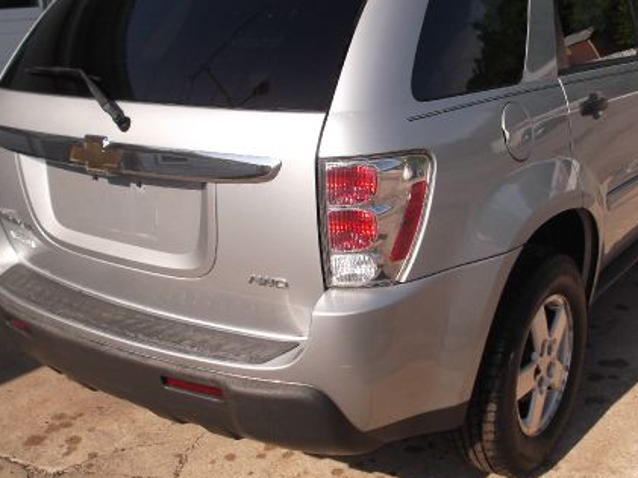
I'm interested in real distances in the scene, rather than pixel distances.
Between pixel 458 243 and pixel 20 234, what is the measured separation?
1.52m

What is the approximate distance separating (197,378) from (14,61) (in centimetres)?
142

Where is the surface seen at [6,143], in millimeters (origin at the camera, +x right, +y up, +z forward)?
(-1019, 313, 2733)

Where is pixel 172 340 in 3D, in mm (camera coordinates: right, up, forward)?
(-406, -281, 2312)

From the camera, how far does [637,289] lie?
173 inches

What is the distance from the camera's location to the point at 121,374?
2380mm

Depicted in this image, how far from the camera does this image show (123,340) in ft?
7.73

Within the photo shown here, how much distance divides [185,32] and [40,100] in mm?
552

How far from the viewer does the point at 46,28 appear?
2.92m

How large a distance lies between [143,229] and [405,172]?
0.79m

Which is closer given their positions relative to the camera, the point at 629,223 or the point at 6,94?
the point at 6,94

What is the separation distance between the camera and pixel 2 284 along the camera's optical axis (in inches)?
110

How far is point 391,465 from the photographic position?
298 cm

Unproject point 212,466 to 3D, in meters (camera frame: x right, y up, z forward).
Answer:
(-0.38, -0.83, 3.04)

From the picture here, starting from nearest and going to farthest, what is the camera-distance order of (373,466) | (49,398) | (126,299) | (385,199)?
(385,199), (126,299), (373,466), (49,398)

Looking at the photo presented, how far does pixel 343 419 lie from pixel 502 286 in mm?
612

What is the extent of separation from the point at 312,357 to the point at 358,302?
0.18m

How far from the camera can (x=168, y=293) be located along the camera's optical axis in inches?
92.9

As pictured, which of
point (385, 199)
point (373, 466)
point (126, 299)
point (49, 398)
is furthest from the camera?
point (49, 398)

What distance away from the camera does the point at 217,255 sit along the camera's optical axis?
221 cm

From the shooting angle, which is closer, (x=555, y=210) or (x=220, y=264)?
(x=220, y=264)

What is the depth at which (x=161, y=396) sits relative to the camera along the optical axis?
234cm
